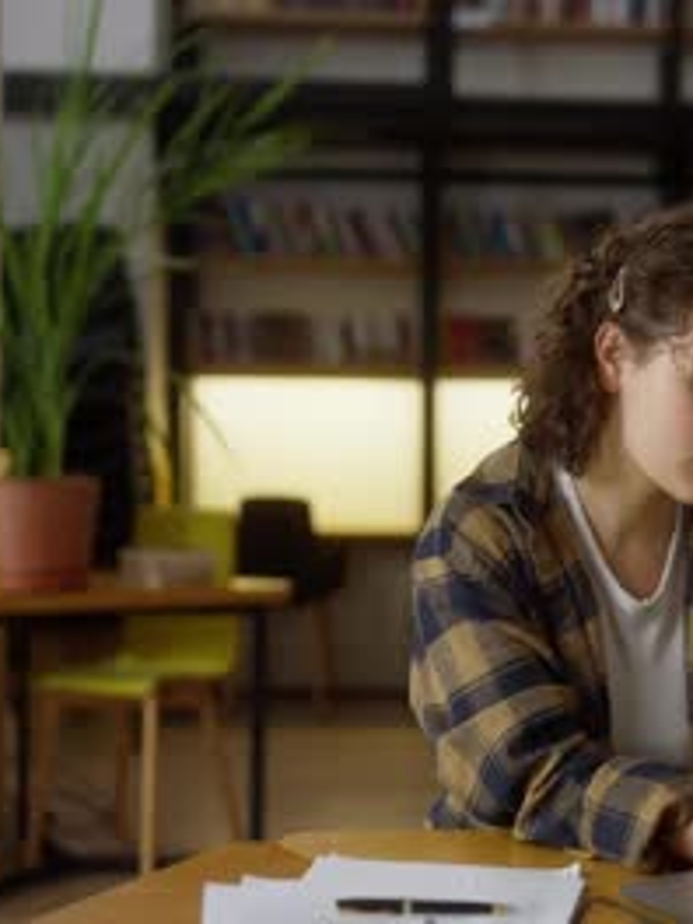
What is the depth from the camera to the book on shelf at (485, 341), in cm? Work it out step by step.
Opposite edges: (441, 341), (518, 341)
True size across the view ≈ 33.5 cm
Apparent size = 518 - 441 = 77 px
Focal length ≈ 1590 px
Distance from the camera = focal length · true size / apparent size = 1590 · 33.5 / 77 = 691.8 cm
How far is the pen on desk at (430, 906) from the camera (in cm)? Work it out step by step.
Opposite edges: (334, 906), (506, 908)
True size across the view ≈ 12.2 cm
Apparent size = √((506 - 334)² + (908 - 906)²) = 172 px
Distance from the camera = focal length · true size / apparent size = 1590 · 12.2 / 172 = 112.8 cm
